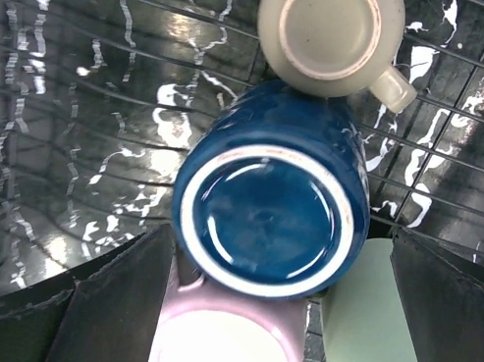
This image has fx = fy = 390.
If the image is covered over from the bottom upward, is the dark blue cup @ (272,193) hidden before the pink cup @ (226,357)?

No

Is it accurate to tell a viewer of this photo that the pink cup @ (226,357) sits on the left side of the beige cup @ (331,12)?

Yes

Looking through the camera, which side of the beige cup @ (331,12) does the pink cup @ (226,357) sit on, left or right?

Left

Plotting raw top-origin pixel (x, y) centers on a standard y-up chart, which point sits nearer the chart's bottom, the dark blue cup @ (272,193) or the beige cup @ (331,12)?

The beige cup

